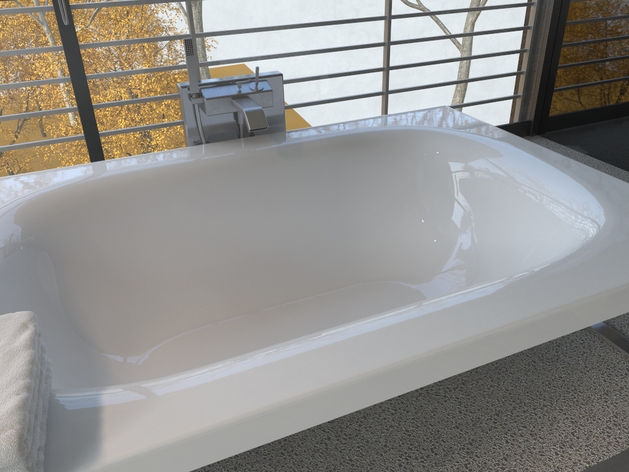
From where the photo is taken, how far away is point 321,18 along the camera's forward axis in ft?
13.4

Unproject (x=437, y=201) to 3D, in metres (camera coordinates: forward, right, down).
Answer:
(2.09, 0.47, -0.11)

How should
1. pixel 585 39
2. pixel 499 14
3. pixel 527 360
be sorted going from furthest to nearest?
1. pixel 499 14
2. pixel 585 39
3. pixel 527 360

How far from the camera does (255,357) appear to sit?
1.02 meters

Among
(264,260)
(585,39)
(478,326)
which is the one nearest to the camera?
(478,326)

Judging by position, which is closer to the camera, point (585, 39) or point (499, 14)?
point (585, 39)

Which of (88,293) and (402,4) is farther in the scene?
(402,4)

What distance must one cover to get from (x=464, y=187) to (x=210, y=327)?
3.42 ft

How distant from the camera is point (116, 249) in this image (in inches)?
71.0

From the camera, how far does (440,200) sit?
2.08 m

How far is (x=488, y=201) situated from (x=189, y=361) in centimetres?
116

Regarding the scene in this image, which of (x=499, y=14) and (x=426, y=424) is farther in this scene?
(x=499, y=14)

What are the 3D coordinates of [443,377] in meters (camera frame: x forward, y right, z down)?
(1.06, 0.25, 0.29)

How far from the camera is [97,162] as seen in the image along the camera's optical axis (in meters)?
1.91

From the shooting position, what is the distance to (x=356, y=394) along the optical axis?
98 cm

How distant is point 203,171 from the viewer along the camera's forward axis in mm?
1901

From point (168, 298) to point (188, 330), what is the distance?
0.13 m

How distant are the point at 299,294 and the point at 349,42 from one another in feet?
9.08

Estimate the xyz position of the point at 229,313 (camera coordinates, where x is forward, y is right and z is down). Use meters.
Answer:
(1.90, -0.30, 0.29)

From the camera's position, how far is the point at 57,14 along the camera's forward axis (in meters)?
2.17

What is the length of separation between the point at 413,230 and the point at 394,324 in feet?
3.49

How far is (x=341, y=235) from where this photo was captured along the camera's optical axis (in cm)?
210

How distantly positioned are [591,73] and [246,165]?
2.19 metres
